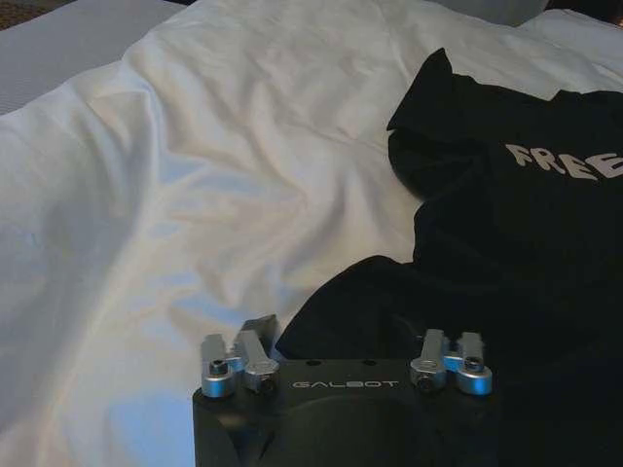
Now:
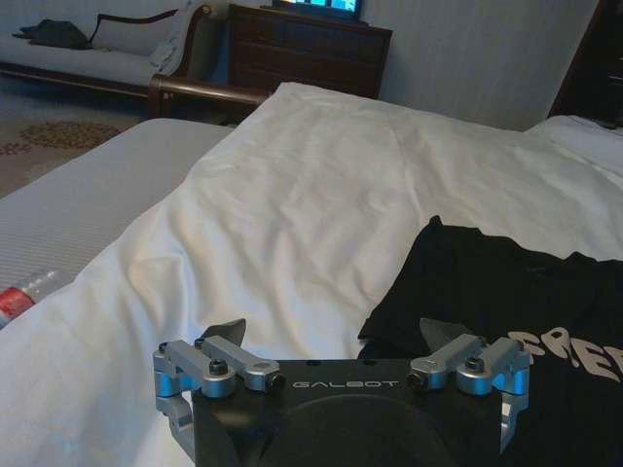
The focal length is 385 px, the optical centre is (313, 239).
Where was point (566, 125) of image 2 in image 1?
[559, 18]
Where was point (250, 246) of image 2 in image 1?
[225, 91]
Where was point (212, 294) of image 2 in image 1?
[184, 129]
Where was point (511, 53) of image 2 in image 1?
out of view
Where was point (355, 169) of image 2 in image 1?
[338, 37]
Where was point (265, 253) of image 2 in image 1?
[241, 98]
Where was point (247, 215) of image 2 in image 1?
[220, 64]
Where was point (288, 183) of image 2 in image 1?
[265, 41]
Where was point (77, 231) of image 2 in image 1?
[25, 100]
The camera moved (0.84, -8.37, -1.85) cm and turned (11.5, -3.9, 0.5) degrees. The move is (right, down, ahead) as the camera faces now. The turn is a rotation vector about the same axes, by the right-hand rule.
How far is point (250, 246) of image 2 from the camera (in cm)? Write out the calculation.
Same point in image 1: (225, 91)
Lens distortion: small
Corrected for the turn = (225, 91) rotated by (-11.5, 3.9, -0.5) degrees = (255, 176)
Shift in y = 176 - 246 = -70 px
Pixels from centre = 176 - 239 = -63 px
Depth = (focal length * move down - pixels from centre * move ahead) / shift = (385 * (-8.37) - (-63) * (-1.85)) / (-70) = (-3222.45 - 116.55) / (-70) = -3339 / (-70) = 47.7 cm
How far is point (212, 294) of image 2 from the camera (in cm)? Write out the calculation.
Same point in image 1: (184, 129)
Lens distortion: small
Corrected for the turn = (184, 129) rotated by (-11.5, 3.9, -0.5) degrees = (216, 211)
Shift in y = 211 - 294 = -83 px
Pixels from centre = 211 - 239 = -28 px
Depth = (focal length * move down - pixels from centre * move ahead) / shift = (385 * (-8.37) - (-28) * (-1.85)) / (-83) = (-3222.45 - 51.8) / (-83) = -3274.25 / (-83) = 39.4 cm
